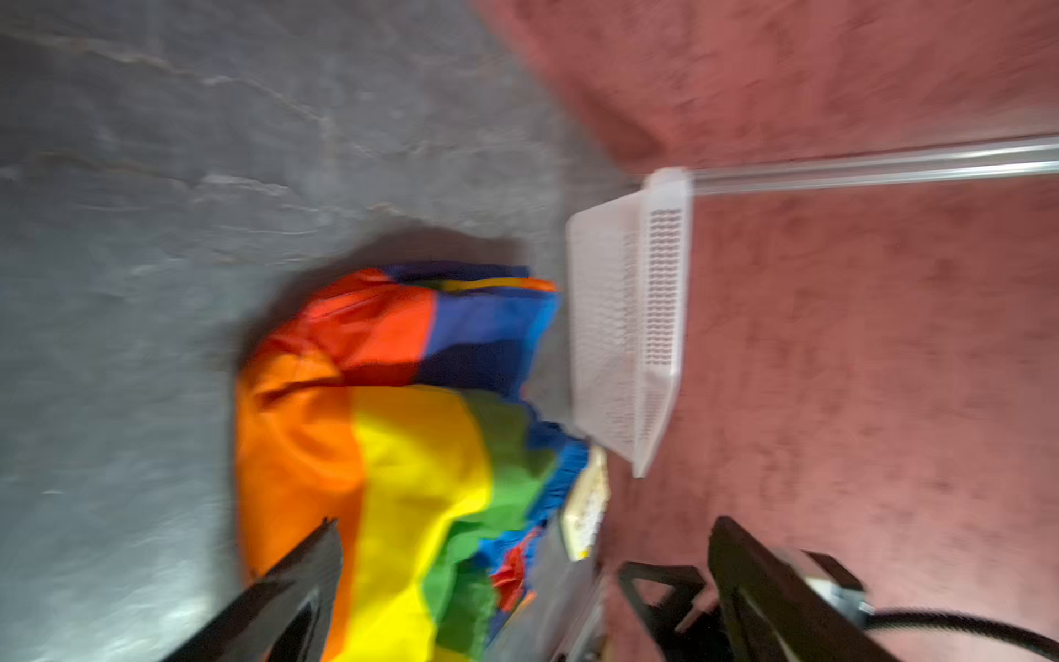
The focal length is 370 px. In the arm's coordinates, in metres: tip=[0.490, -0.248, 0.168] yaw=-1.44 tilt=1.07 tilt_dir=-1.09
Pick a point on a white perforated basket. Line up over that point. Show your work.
White perforated basket: at (630, 321)
Going straight down, the gripper lands at: (244, 426)
Error right in the picture ≈ 0.339 m
Error up in the picture ≈ 0.007 m
Picture right, in the arm's axes = (cos(yaw), sin(yaw)) = (cos(-1.44), sin(-1.44)) = (0.130, -0.991)
Picture up, in the arm's axes = (-sin(yaw), cos(yaw)) = (0.991, 0.130)
Move = error right * picture right + error up * picture up = 0.339 * (0.130, -0.991) + 0.007 * (0.991, 0.130) = (0.051, -0.335) m
Target = tip + move = (0.490, -0.248) + (0.051, -0.335) = (0.541, -0.583) m
Distance to move = sqrt(0.051^2 + (-0.335)^2) = 0.339 m
Lined up already (within 0.02 m)? 0.339 >= 0.02, so no
